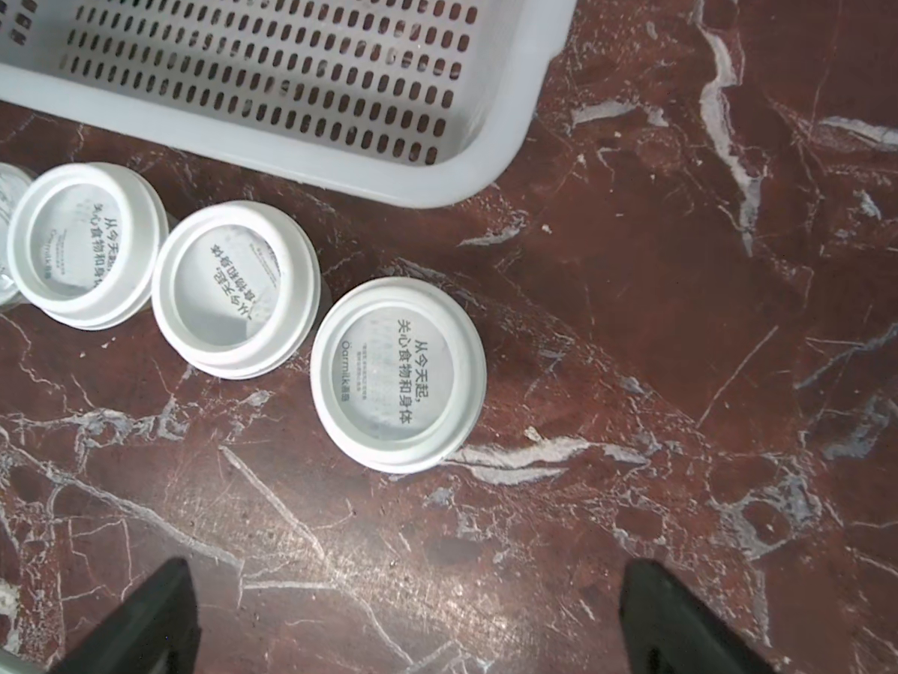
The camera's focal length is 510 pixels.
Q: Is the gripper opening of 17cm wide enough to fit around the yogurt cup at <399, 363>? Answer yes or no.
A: yes
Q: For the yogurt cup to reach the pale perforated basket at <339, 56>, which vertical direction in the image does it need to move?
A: up
